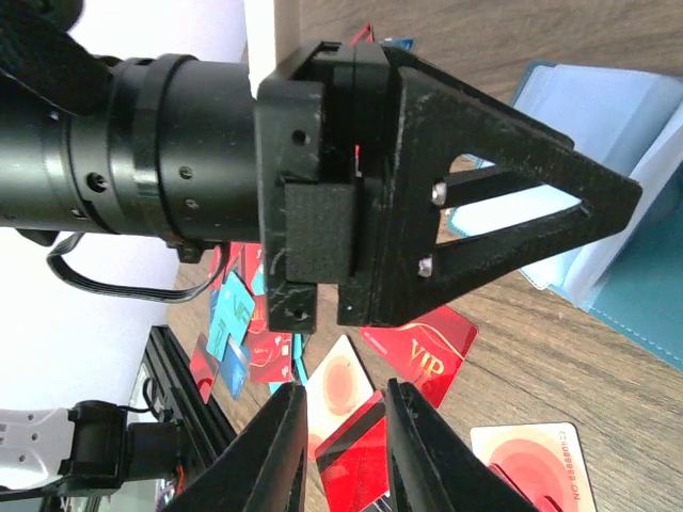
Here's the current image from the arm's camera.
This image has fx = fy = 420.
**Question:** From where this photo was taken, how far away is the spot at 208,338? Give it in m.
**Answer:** 0.523 m.

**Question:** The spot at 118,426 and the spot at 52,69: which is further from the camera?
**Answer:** The spot at 118,426.

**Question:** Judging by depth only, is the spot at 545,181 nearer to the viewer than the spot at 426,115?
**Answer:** No.

